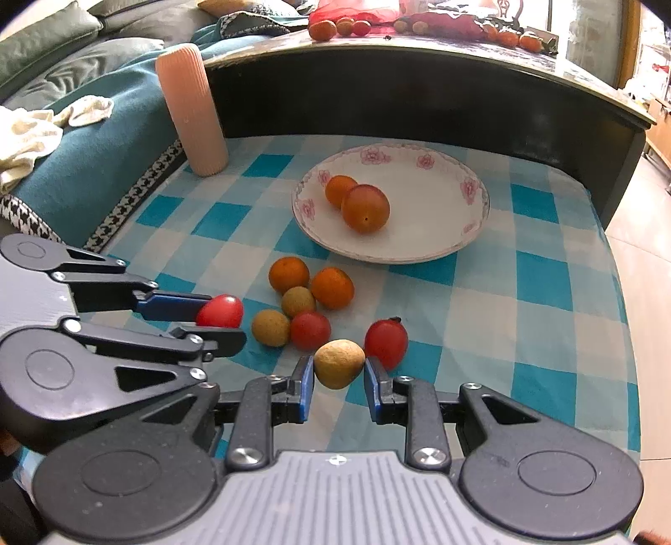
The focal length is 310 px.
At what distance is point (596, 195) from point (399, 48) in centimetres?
32.8

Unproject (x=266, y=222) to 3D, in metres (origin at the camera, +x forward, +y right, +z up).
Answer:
(0.320, -0.073, 0.074)

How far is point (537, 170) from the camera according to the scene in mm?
316

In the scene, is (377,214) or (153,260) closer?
(377,214)

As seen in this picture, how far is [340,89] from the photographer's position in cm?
33.9

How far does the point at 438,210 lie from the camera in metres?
0.289

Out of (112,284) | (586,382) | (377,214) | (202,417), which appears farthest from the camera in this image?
(377,214)

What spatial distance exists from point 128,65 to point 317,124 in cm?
49.0

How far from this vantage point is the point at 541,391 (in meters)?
0.180

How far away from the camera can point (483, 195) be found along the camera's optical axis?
0.258 metres

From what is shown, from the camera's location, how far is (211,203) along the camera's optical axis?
0.354m

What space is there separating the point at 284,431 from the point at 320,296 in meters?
0.102

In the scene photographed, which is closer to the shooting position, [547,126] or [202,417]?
[202,417]

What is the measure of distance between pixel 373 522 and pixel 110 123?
46.2cm

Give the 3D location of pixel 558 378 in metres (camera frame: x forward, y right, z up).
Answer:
(0.182, 0.165, -0.063)

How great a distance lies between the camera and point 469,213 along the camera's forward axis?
10.53 inches

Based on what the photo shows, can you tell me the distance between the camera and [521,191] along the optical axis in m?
0.304

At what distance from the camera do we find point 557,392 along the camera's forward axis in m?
0.176

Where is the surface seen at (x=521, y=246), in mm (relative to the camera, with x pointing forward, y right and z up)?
(258, 177, 44)

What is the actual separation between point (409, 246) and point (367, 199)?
0.180 ft

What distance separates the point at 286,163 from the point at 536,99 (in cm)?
33.0

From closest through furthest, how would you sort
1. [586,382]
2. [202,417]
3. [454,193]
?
[202,417], [586,382], [454,193]

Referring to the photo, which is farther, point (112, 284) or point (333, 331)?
point (333, 331)
